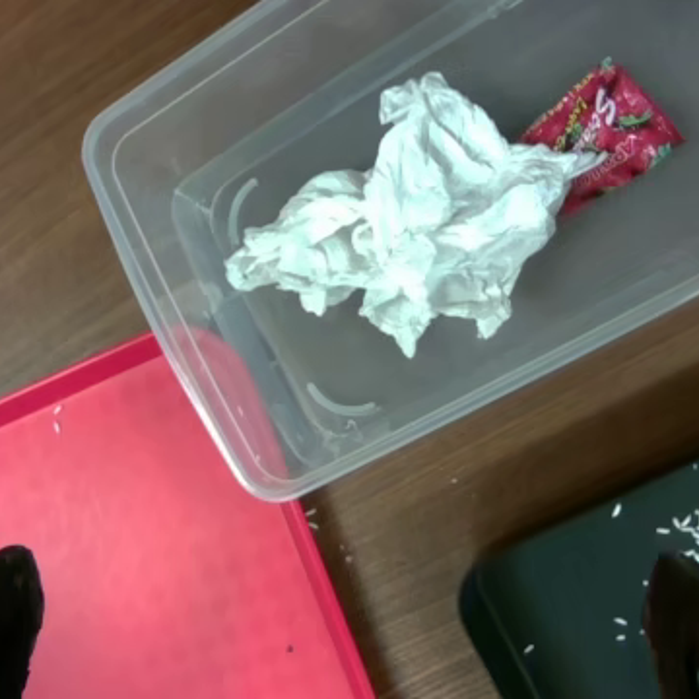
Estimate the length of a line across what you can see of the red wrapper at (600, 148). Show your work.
Physical size ≈ 5.3 cm
Edges: (561, 99), (628, 182)
Size in pixels = √((628 − 561)² + (182 − 99)²) = 107 px
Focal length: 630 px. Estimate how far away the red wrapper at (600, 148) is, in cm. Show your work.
Distance = focal length × physical size ÷ size in pixels = 630 × 5.3 ÷ 107 = 31.2 cm
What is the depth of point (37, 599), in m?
0.097
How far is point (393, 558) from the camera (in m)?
0.344
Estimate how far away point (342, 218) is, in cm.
31.3
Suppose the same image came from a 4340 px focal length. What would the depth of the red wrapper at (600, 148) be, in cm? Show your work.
Distance = focal length × physical size ÷ size in pixels = 4340 × 5.3 ÷ 107 = 215.0 cm
